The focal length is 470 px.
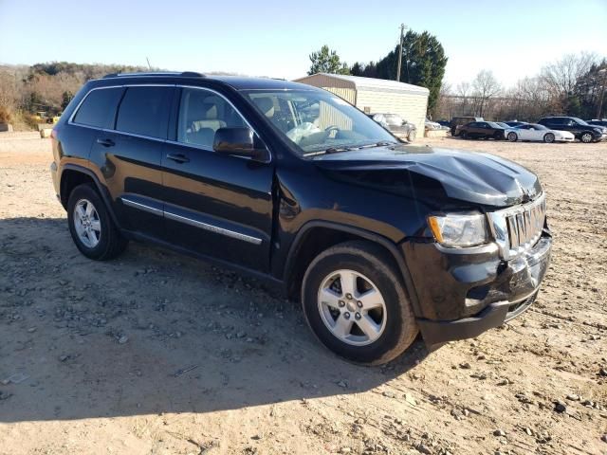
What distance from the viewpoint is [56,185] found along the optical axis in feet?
17.7

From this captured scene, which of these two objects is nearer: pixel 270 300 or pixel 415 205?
pixel 415 205

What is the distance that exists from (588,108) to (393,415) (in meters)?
69.8

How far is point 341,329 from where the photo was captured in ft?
10.7

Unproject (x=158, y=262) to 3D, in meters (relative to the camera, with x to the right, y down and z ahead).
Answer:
(-1.58, 0.38, 5.17)

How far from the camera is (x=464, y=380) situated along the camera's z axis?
315cm

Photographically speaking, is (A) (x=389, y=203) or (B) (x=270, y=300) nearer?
(A) (x=389, y=203)

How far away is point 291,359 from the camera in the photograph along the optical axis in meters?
3.37

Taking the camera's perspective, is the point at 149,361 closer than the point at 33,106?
Yes

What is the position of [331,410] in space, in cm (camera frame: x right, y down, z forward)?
(17, 110, 283)

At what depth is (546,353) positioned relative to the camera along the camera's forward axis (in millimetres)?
3480

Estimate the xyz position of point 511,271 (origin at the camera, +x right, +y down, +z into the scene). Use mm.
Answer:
(1273, 270, 2898)

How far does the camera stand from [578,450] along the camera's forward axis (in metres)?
2.52

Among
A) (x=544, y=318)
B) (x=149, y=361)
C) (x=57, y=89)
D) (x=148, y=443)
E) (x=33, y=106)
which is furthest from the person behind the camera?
(x=57, y=89)

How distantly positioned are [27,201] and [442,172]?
734 centimetres

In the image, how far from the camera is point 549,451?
2516mm

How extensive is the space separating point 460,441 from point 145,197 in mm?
3240

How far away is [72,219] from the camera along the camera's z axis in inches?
206

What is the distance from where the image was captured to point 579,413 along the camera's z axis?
9.26ft

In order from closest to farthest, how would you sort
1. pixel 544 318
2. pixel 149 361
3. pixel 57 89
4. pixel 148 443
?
pixel 148 443 → pixel 149 361 → pixel 544 318 → pixel 57 89

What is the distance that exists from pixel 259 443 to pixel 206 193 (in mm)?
1980

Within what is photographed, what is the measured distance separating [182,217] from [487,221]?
96.1 inches

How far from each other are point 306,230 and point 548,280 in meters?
3.03
